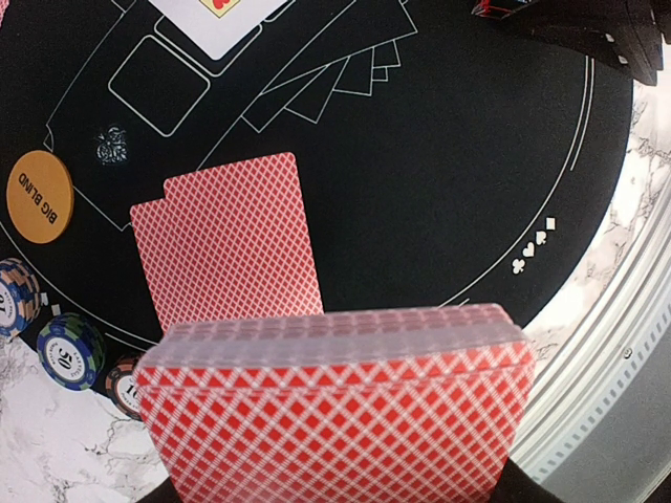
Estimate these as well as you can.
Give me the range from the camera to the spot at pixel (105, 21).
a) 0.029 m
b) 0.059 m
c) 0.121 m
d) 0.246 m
c

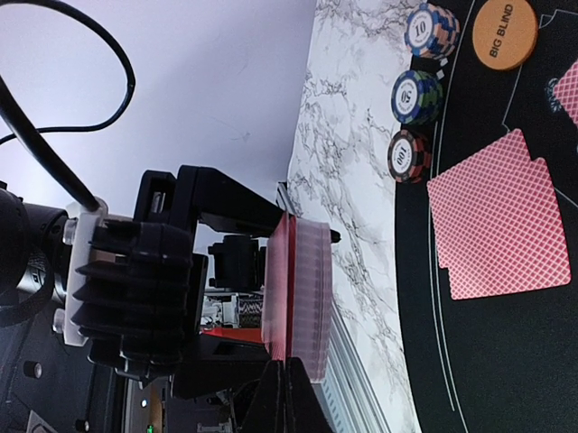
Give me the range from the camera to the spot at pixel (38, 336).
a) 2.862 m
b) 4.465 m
a

